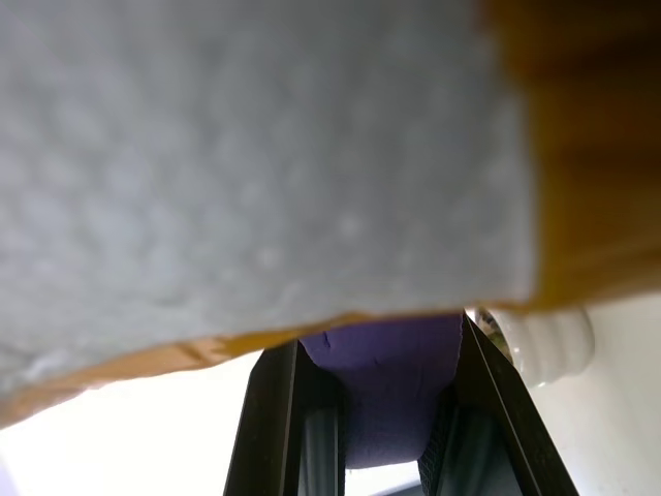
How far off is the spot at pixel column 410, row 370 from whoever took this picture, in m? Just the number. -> 0.063
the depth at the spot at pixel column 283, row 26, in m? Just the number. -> 0.040
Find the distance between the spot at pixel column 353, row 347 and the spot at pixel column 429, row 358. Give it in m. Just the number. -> 0.012
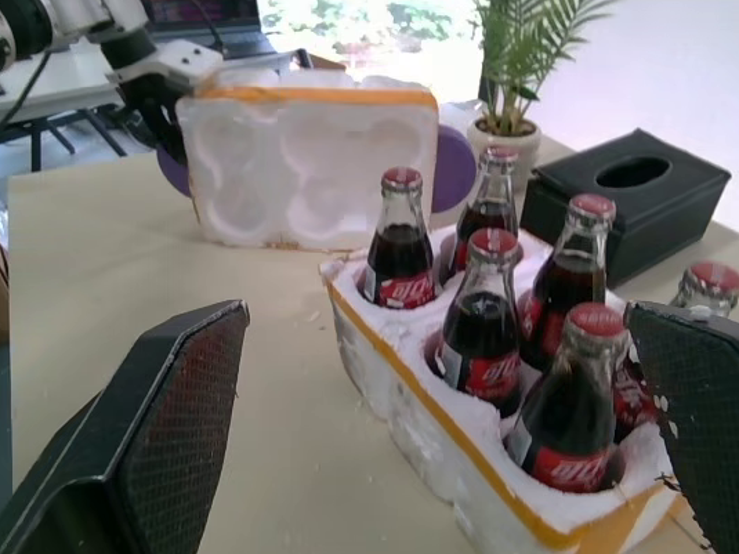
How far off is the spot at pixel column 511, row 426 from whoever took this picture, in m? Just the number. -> 0.301
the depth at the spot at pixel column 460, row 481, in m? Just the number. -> 0.311
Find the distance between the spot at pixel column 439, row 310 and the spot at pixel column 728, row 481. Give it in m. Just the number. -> 0.293
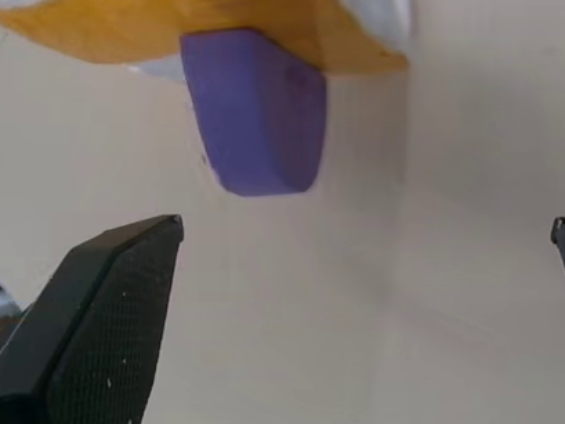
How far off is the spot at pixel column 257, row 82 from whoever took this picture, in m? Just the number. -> 0.138
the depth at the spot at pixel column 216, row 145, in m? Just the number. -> 0.148
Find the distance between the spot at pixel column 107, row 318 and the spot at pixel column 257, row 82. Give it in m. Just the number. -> 0.082
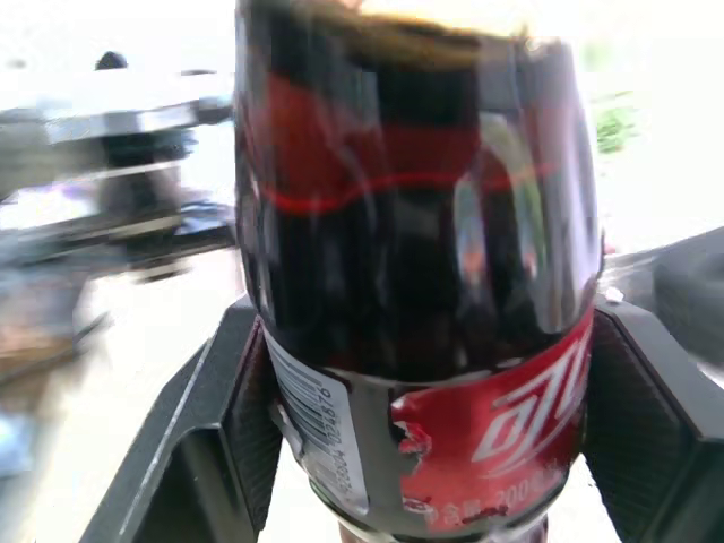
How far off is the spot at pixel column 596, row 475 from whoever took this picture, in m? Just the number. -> 0.069
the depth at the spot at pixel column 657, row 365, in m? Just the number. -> 0.062
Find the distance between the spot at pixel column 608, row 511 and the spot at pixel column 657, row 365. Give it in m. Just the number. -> 0.024
